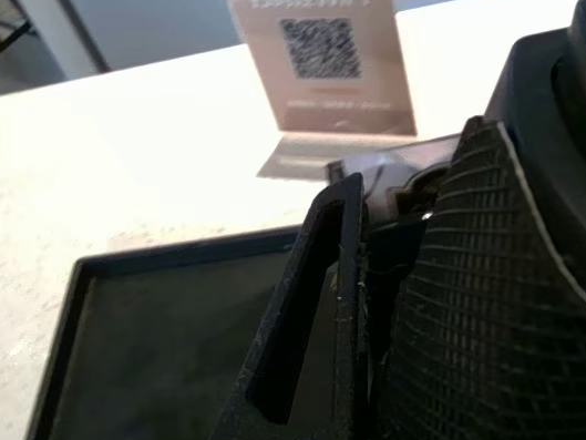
the QR-code sign - width: 43 mm.
straight-line distance the black tray at x=167, y=304 to the QR-code sign at x=320, y=45: 181 mm.
